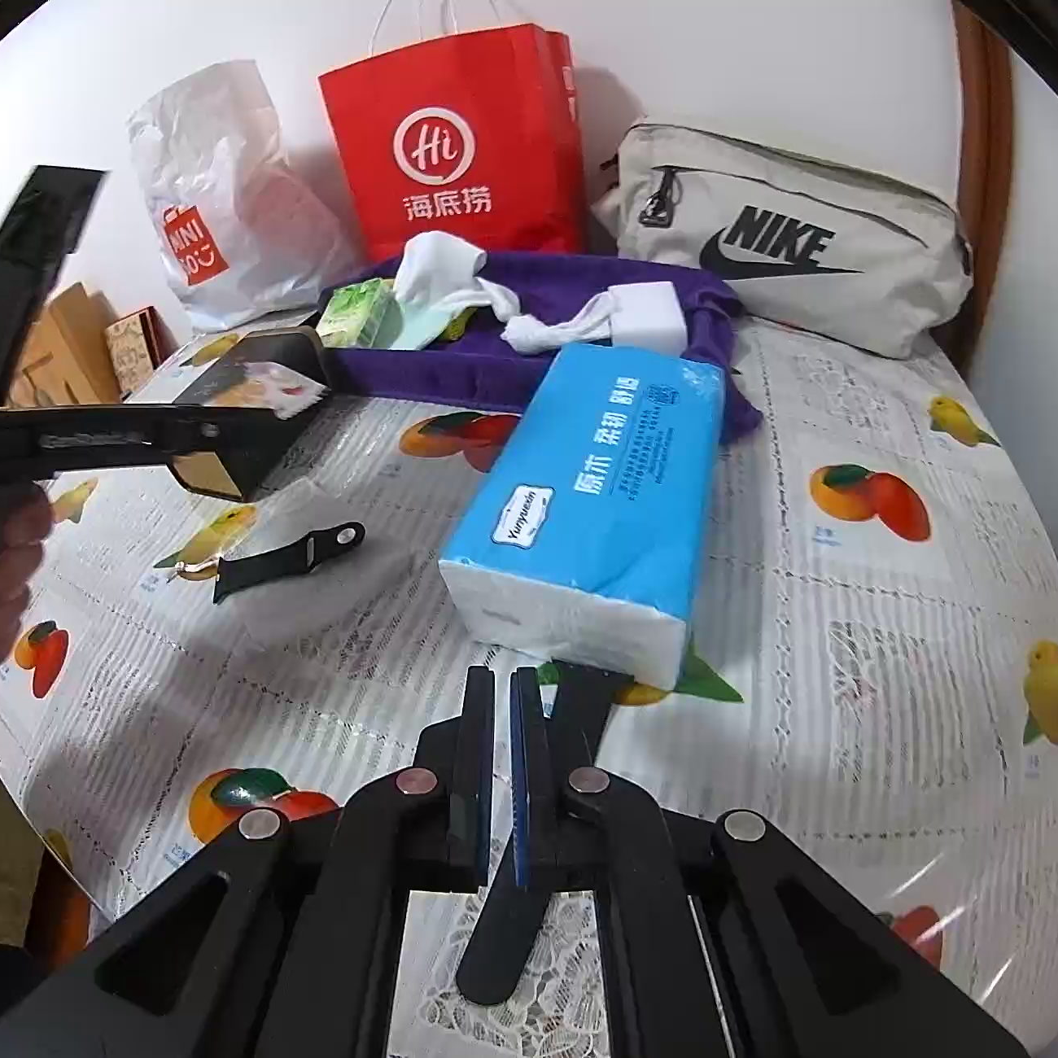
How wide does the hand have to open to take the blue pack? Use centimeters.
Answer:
8.3
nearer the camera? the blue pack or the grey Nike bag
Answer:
blue pack
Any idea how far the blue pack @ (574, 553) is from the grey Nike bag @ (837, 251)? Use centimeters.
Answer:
37.7
